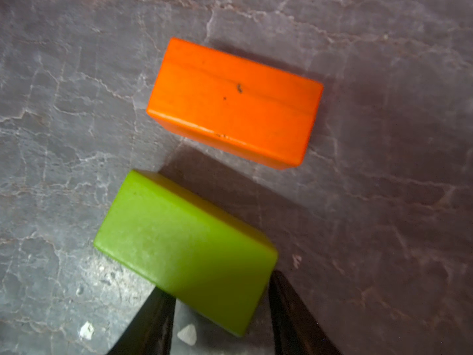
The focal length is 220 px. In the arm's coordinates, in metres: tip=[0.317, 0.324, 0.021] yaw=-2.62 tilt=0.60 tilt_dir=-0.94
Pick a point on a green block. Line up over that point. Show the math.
Green block: pixel (184, 252)
Spot straight below the gripper: (221, 287)
Error right in the picture ≈ -0.011 m
Error up in the picture ≈ 0.019 m
Picture right, in the arm's axes = (cos(yaw), sin(yaw)) = (cos(-2.62), sin(-2.62)) = (-0.867, -0.498)
Picture up, in the arm's axes = (-sin(yaw), cos(yaw)) = (0.498, -0.867)
Move = error right · picture right + error up · picture up = -0.011 · (-0.867, -0.498) + 0.019 · (0.498, -0.867) = (0.019, -0.011) m
New position = tip + move = (0.317, 0.324) + (0.019, -0.011) = (0.336, 0.313) m
Distance to move = √(0.019² + (-0.011)²) = 0.022 m
Lined up already (within 0.02 m)? 0.022 ≥ 0.02, so no
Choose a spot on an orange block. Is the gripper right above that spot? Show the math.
Orange block: pixel (235, 101)
Spot straight below the gripper: (221, 287)
Error right in the picture ≈ 0.007 m
Error up in the picture ≈ 0.069 m
Picture right, in the arm's axes = (cos(yaw), sin(yaw)) = (cos(-2.62), sin(-2.62)) = (-0.867, -0.498)
Picture up, in the arm's axes = (-sin(yaw), cos(yaw)) = (0.498, -0.867)
Move = error right · picture right + error up · picture up = 0.007 · (-0.867, -0.498) + 0.069 · (0.498, -0.867) = (0.028, -0.063) m
New position = tip + move = (0.317, 0.324) + (0.028, -0.063) = (0.345, 0.261) m
Distance to move = √(0.028² + (-0.063)²) = 0.069 m
Lined up (within 0.02 m)? 0.069 ≥ 0.02, so no
